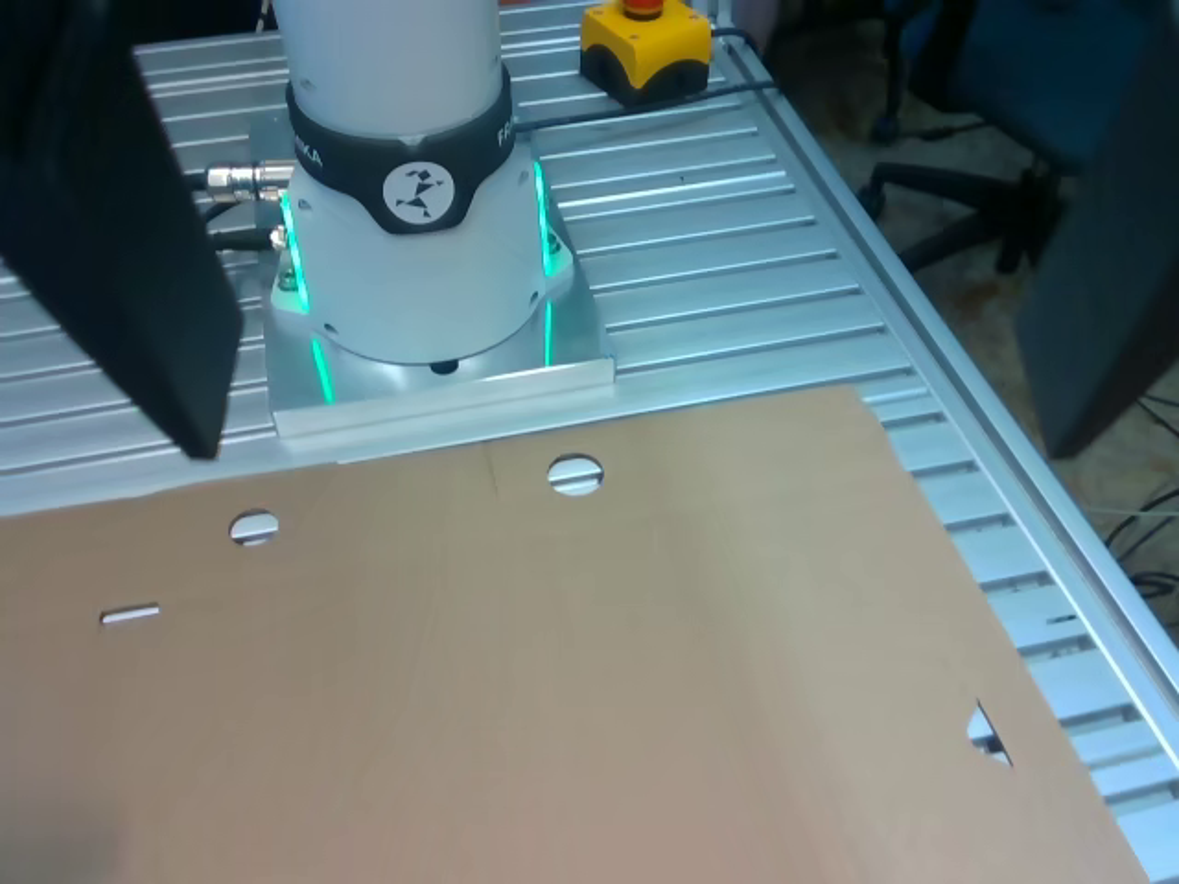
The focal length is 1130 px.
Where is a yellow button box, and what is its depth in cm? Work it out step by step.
Position in the image: (645, 37)
Opposite edges: (581, 54), (710, 54)
Apparent size = 710 − 581 = 129 px
Actual size ≈ 10.5 cm
Distance from the camera = focal length × actual size / apparent size = 1130 × 10.5 / 129 = 92.0 cm
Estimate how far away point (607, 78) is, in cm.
92.1
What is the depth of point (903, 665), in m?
0.547
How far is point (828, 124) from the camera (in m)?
2.456
